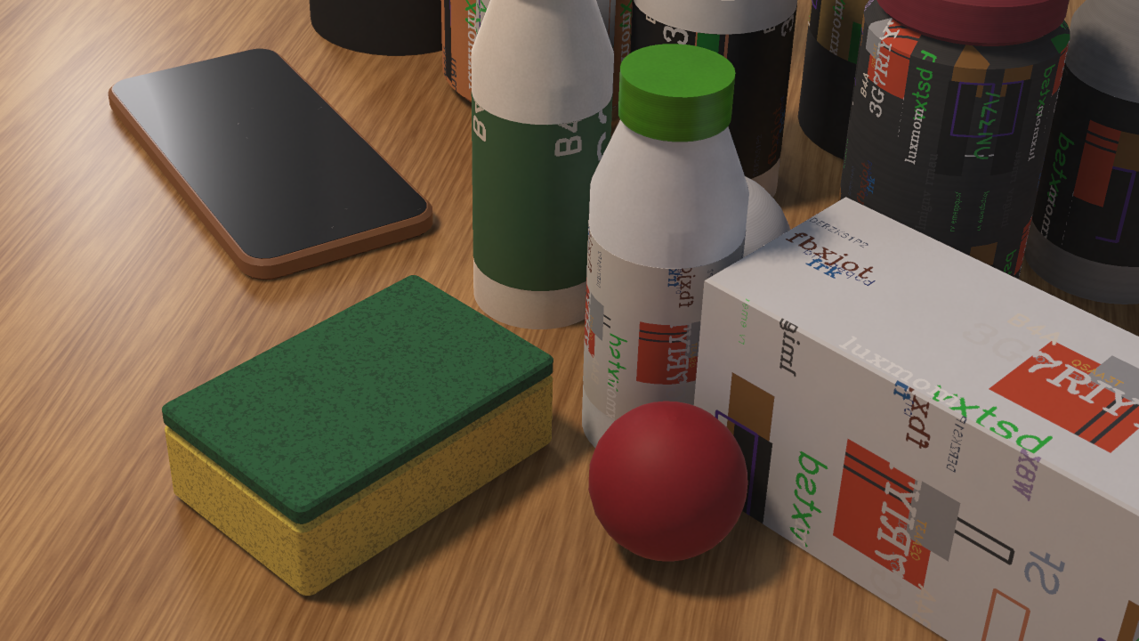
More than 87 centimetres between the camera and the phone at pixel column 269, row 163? No
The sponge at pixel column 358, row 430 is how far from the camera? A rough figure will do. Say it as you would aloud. Forty-six centimetres
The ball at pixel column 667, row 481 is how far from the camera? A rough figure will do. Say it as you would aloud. Forty-four centimetres
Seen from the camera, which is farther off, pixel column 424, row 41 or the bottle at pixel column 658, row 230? Pixel column 424, row 41
